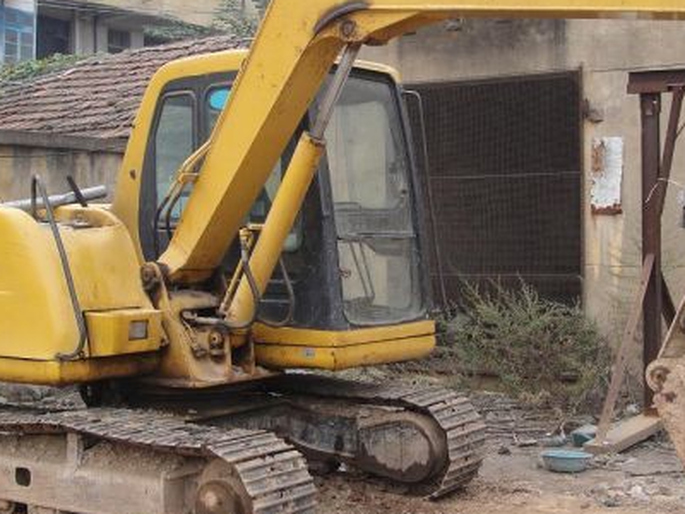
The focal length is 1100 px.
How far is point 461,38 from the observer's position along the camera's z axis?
36.0 ft

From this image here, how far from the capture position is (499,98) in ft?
35.2

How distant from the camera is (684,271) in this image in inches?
383

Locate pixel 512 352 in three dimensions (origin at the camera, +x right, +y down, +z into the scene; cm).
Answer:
(156, 87, 1000)

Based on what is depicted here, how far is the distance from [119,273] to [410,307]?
1.72 meters

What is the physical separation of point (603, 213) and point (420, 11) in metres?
5.46

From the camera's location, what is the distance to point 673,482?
7.17m

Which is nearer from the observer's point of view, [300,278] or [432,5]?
[432,5]

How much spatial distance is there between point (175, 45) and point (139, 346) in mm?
12022

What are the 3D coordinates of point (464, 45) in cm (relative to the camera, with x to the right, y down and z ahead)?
(123, -212, 1095)

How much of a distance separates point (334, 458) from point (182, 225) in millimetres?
1817

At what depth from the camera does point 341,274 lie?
6174mm

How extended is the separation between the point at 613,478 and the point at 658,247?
203 centimetres

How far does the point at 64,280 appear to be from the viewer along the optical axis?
5.91m

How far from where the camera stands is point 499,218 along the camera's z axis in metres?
10.7

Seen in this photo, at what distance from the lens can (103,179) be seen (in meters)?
13.5

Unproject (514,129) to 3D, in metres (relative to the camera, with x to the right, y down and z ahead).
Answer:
(1.68, -1.24, 10.62)

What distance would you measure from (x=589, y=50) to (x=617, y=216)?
5.27 ft

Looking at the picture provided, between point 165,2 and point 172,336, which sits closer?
point 172,336

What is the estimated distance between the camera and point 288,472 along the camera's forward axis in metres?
5.46

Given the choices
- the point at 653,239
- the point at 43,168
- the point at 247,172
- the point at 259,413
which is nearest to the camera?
the point at 247,172

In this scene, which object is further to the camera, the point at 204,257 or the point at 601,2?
the point at 204,257

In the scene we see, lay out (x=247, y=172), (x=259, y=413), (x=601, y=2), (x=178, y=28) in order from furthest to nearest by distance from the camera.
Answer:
1. (x=178, y=28)
2. (x=259, y=413)
3. (x=247, y=172)
4. (x=601, y=2)
